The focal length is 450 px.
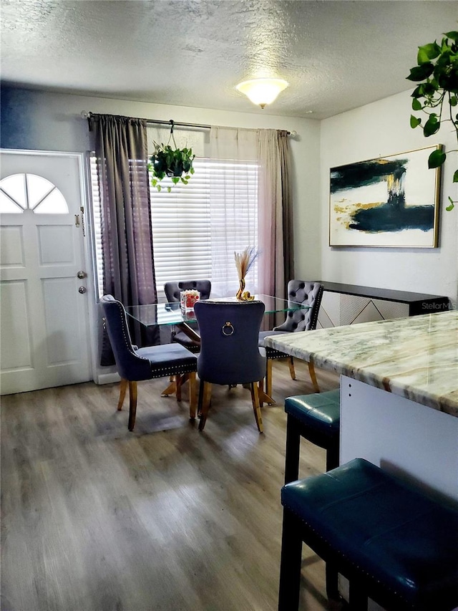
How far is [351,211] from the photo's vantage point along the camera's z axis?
15.7ft

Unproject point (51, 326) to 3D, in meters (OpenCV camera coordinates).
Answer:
(-1.65, 0.20, 4.18)

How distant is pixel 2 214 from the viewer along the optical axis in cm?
389

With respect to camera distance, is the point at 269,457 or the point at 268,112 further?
the point at 268,112

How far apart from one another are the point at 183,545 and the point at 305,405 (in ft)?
2.88

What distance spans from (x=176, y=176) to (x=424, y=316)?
2.71m

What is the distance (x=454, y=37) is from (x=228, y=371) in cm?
237

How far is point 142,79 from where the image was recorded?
11.8 feet

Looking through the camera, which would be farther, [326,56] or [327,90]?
[327,90]

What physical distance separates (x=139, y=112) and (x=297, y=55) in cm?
169

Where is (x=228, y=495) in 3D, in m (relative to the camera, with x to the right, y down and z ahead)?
(0.00, 1.00, 2.38)

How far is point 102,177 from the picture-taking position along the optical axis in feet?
13.2

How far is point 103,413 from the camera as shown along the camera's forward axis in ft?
11.7

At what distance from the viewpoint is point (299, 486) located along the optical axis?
48.4 inches

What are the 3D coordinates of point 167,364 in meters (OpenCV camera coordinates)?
(-0.45, 0.42, 3.25)

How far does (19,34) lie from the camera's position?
2.66 metres

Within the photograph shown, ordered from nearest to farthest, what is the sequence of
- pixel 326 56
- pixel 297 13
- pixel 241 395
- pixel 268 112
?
pixel 297 13
pixel 326 56
pixel 241 395
pixel 268 112

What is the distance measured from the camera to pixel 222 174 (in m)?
4.67

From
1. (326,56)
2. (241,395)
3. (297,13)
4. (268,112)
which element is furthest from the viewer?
(268,112)

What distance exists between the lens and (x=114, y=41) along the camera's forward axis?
111 inches

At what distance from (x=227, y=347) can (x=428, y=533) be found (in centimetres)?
206

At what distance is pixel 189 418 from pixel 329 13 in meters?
2.80
